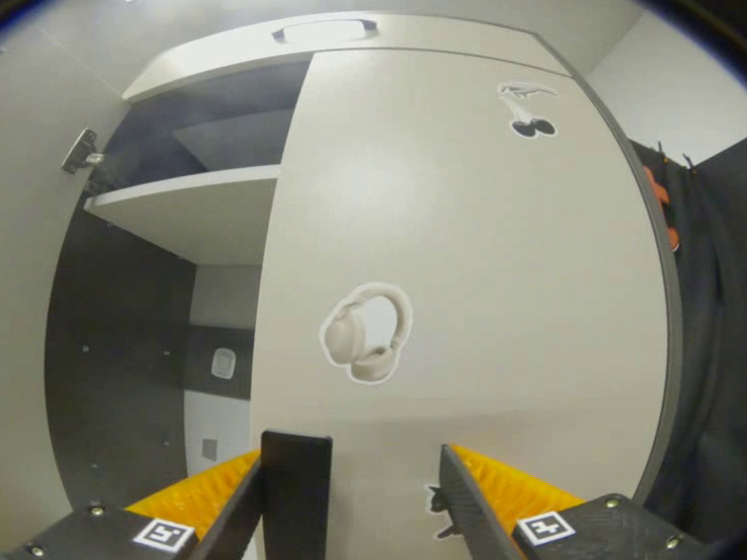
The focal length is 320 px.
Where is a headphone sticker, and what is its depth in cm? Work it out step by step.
Location: (356, 350)
Endpoints: (335, 304), (401, 352)
Span in pixels = sqrt((401 - 335)^2 + (352 - 304)^2) = 82 px
Physical span ≈ 4.2 cm
Distance from the camera = focal length * physical span / span in pixels = 320 * 4.2 / 82 = 16.4 cm
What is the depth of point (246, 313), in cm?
50.4
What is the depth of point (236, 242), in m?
0.388
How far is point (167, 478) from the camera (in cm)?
40.9
